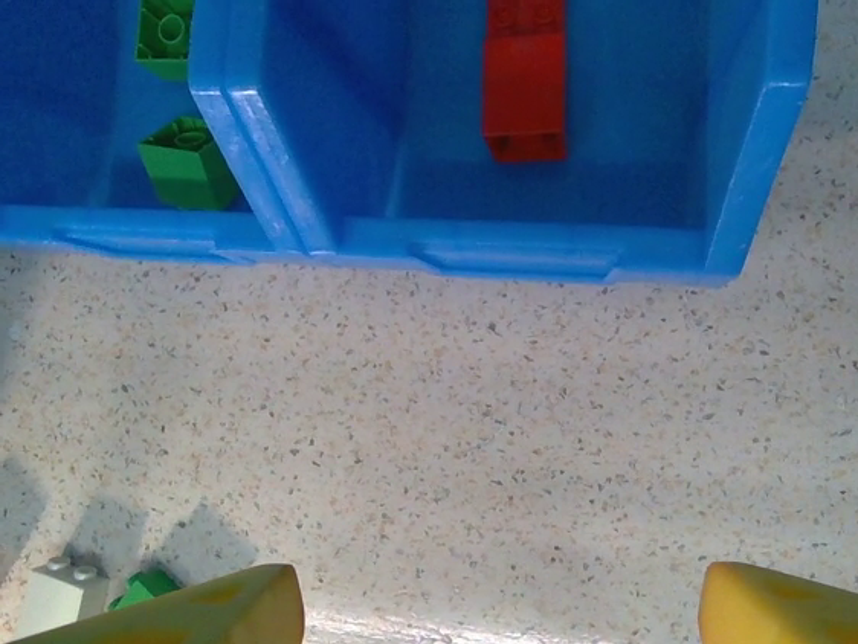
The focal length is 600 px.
| end-effector offset to the red lego seen at (524, 75) (centimeters; count left and down and forward as positive) | (-1.1, -7.3, 18.6) |
| jaws-to-blue tray seen at (504, 257) translation (centimeters; count left and down and forward as positive) | (-0.3, -1.5, 14.2) |
